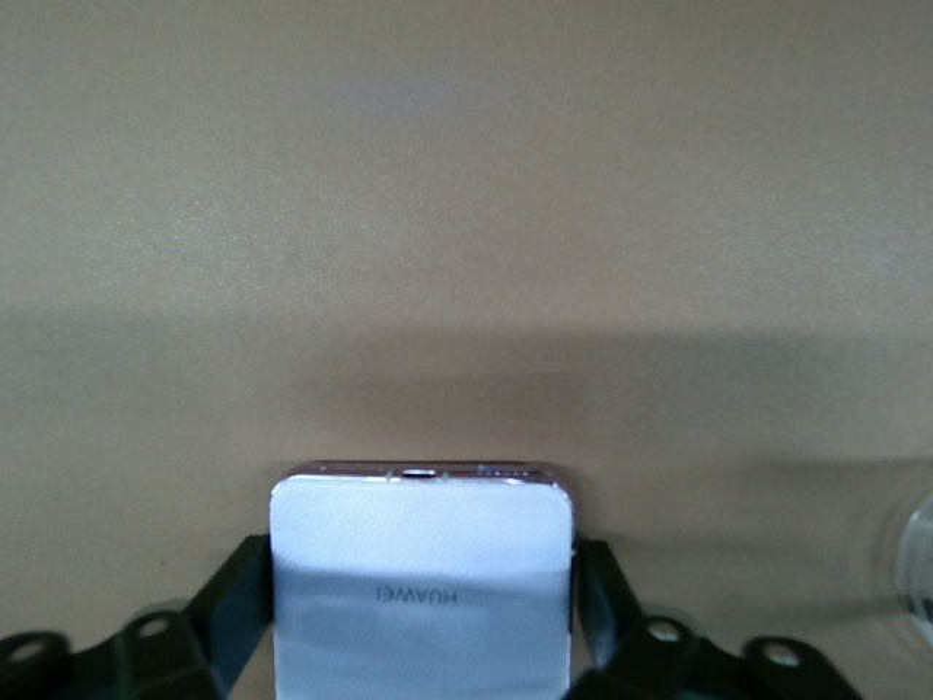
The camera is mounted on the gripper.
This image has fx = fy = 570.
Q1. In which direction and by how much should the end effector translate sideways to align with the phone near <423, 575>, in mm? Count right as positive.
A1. -1

